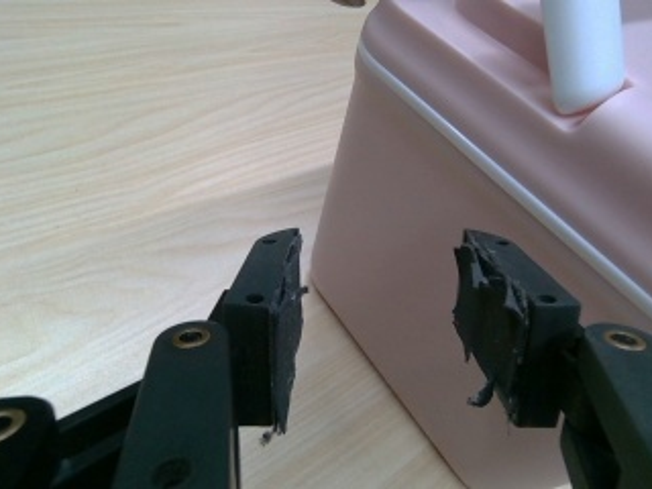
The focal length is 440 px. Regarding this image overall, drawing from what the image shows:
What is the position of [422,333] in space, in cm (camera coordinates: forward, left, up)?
(16.8, -3.7, -3.4)

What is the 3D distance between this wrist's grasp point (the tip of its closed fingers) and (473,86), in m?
0.056

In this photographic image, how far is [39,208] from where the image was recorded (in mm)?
234

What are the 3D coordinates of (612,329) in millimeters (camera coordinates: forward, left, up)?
(70, -47, -14)

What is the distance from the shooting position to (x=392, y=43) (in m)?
0.136

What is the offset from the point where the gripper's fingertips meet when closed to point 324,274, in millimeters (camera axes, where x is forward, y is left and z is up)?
(107, 15, -7)

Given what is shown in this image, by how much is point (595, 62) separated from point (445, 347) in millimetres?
103

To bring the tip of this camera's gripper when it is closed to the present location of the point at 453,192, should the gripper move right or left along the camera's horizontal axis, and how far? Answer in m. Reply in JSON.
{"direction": "right", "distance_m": 0.023}

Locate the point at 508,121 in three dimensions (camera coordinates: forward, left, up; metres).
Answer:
(0.109, -0.046, 0.031)

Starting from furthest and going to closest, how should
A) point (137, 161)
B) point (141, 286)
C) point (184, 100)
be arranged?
point (184, 100) → point (137, 161) → point (141, 286)

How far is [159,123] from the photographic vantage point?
295mm

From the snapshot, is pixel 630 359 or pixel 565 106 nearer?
pixel 630 359

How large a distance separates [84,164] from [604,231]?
0.263 metres

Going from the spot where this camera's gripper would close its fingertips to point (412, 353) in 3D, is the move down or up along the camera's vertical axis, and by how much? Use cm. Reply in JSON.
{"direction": "down", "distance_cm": 3.7}

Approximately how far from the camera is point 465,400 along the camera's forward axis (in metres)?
0.160

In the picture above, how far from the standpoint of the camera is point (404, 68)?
0.133 m

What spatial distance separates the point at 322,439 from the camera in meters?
0.186

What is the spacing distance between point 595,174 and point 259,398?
0.282 ft

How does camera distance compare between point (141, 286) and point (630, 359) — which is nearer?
point (630, 359)

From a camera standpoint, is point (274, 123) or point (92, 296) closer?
point (92, 296)

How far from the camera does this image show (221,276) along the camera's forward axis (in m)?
0.228

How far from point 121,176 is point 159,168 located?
22mm

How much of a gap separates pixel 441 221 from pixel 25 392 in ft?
0.563

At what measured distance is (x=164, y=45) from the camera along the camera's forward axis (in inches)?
14.02

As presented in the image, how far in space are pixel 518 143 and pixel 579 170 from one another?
1.6 cm

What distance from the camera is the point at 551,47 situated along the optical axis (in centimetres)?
9.6

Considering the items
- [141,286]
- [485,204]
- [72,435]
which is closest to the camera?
[72,435]
